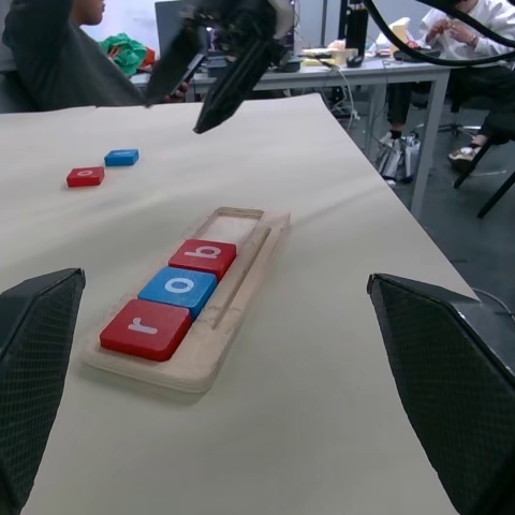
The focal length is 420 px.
(1) In this image, is the red block @ 148,329 narrower than 1.6 cm?
1: Yes
2: No
Solution: 2
(2) i need the depth for the blue block @ 177,287
1: 21.8 cm
2: 95.0 cm
3: 45.6 cm
Solution: 1
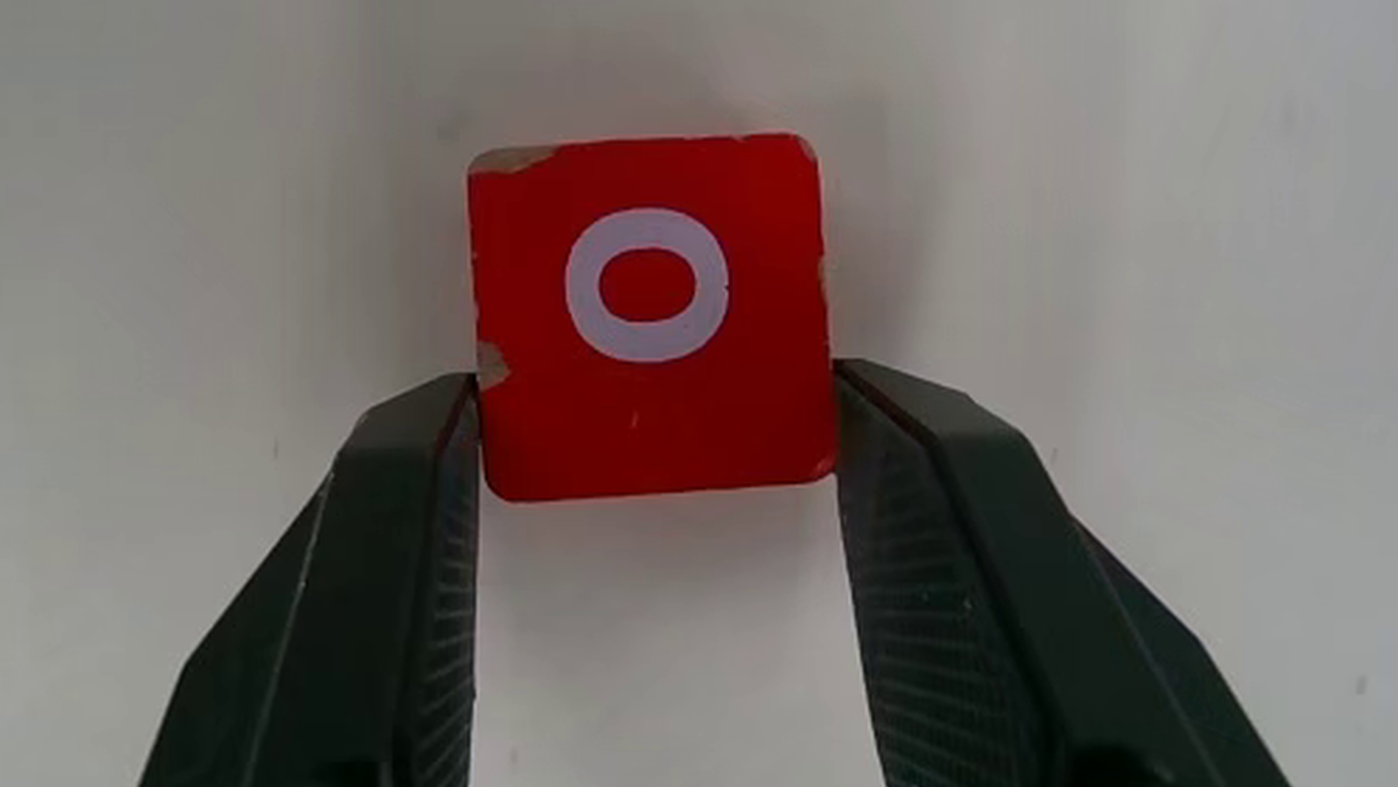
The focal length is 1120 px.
(3) i need the depth for the red block
1: 24.7 cm
2: 9.6 cm
3: 39.5 cm
4: 15.4 cm
Solution: 2
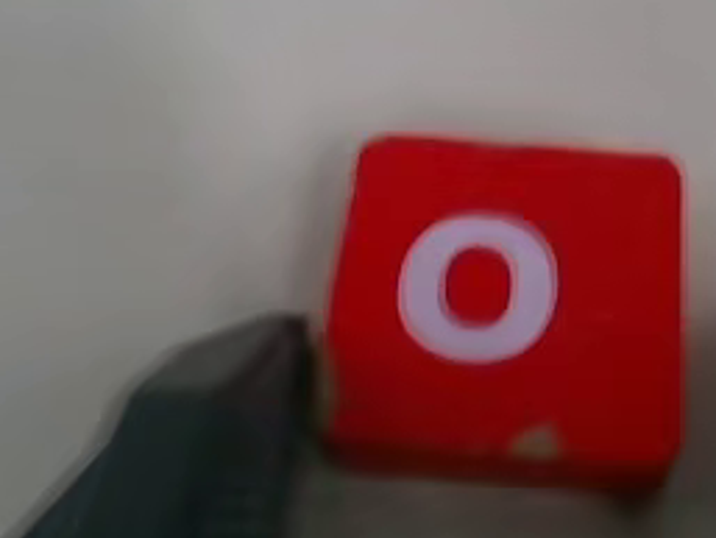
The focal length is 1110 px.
(4) i need the depth for the red block
1: 9.7 cm
2: 4.8 cm
3: 19.4 cm
Solution: 1
